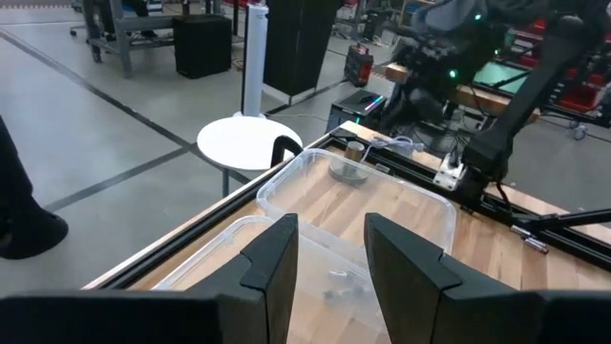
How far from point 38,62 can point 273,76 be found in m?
2.432

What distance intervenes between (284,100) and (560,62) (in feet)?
10.071

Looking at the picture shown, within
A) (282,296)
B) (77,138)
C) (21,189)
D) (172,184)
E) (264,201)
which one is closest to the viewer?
(282,296)

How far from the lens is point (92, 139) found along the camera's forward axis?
2.253 metres

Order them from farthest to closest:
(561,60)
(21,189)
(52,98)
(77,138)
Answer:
(52,98) > (77,138) > (21,189) > (561,60)

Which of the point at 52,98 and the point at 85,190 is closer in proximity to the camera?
the point at 85,190

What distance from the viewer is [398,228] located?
0.300 feet

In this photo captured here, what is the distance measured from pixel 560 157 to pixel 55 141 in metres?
4.699

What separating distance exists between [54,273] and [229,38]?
3.034 meters

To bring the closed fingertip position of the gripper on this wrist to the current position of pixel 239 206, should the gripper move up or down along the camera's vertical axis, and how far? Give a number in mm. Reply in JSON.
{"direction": "down", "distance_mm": 43}

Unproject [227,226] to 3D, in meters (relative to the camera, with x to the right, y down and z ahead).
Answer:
(-0.139, 0.091, 0.539)

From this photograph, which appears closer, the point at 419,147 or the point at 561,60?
the point at 561,60

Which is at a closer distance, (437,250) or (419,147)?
(437,250)

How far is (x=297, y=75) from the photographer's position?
10.888 ft

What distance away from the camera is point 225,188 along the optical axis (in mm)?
1324

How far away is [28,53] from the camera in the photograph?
331.4 centimetres

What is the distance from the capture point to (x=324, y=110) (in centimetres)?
339.7

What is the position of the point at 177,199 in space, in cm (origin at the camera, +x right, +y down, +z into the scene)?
(-79.5, 15.0, 188.2)

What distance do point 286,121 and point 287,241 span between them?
3034 millimetres

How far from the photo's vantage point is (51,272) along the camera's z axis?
4.493 feet

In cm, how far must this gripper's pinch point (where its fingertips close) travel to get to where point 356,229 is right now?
51.2

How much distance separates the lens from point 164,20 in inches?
132.03

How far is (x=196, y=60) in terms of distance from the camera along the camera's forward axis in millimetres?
3435

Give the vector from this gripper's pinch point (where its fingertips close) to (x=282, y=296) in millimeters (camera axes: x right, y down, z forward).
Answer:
(-16, 10, -36)

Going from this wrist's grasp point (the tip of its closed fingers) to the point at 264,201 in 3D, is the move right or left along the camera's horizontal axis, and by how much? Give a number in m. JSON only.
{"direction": "left", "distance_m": 0.068}

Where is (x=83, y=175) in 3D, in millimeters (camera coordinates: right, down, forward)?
(-1411, 4, 1930)

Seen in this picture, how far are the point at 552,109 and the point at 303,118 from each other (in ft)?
6.867
